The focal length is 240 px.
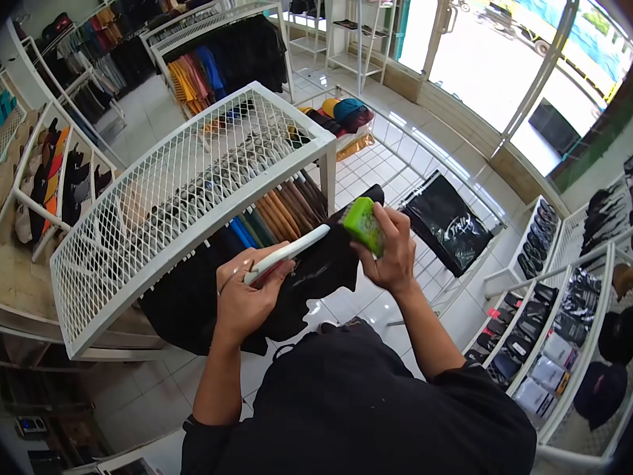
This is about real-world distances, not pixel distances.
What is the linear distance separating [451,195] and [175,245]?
112.1 centimetres

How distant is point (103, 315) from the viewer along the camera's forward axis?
1.312ft

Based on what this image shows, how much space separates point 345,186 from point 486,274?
3.944 feet

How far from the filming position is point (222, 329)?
0.923 feet

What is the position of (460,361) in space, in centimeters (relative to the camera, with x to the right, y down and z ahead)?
(25.4, 21.8, 33.3)

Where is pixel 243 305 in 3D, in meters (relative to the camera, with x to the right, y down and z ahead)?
(-0.088, 0.083, 0.278)

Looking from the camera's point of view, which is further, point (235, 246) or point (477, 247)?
point (477, 247)

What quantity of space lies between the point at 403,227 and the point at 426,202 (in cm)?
80.0

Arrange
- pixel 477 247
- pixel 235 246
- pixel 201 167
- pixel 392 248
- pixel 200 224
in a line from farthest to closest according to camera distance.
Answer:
pixel 477 247, pixel 235 246, pixel 201 167, pixel 200 224, pixel 392 248

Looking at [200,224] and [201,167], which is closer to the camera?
[200,224]

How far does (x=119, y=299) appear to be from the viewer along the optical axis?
16.40 inches

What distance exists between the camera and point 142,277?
433mm

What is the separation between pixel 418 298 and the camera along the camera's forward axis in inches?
14.56

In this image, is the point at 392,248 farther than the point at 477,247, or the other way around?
the point at 477,247

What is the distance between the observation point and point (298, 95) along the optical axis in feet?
7.123

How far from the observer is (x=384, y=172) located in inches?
48.35

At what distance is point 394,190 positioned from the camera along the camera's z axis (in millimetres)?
1174

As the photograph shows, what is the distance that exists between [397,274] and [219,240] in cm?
52.4

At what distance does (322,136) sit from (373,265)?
344 millimetres

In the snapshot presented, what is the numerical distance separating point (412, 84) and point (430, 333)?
2.303 metres

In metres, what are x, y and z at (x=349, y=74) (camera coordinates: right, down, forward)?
(0.388, -1.885, 2.346)

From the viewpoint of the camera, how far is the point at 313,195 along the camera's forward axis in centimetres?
76.2

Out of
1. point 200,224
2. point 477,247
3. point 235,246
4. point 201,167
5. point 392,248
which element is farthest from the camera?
point 477,247
